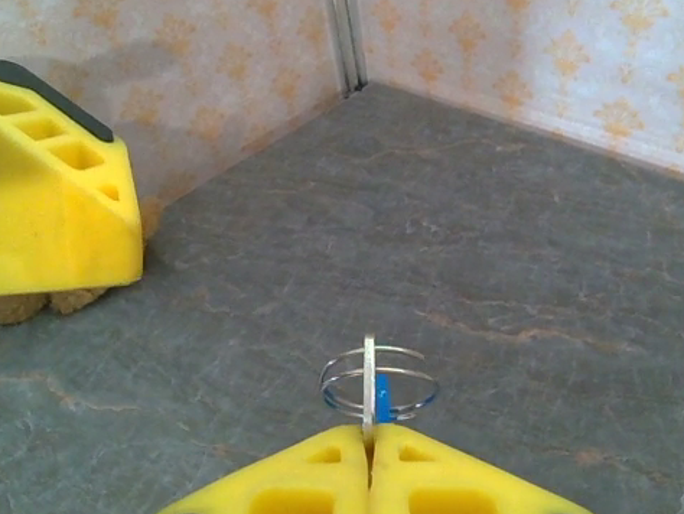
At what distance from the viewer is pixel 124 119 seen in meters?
0.700

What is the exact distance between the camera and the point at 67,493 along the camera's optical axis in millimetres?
439

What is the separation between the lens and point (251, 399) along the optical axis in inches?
18.57

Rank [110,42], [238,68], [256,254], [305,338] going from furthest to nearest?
[238,68], [110,42], [256,254], [305,338]

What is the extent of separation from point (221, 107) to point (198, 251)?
0.834ft

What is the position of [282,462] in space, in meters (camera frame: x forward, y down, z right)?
(0.079, 0.028, -0.008)

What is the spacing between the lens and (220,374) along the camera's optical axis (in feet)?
1.631

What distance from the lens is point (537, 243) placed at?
547 millimetres

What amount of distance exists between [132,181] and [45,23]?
0.575 meters

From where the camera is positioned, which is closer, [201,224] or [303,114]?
[201,224]

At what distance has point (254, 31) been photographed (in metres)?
0.769

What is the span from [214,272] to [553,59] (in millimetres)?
455

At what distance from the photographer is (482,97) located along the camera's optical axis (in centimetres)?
75.1

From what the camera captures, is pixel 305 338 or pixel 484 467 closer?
pixel 484 467

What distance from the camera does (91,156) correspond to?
0.142 m

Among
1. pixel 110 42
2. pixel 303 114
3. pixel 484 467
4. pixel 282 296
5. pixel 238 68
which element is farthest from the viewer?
pixel 303 114

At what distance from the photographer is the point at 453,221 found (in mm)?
593

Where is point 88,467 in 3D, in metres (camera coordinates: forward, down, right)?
(0.452, 0.163, -0.197)

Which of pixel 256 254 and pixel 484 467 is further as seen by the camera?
pixel 256 254

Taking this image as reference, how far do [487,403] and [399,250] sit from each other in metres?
0.195

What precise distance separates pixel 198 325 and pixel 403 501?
1.636ft

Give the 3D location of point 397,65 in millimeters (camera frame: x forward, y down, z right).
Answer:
(837, -288, 84)

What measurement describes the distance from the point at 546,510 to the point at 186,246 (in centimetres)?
60.8
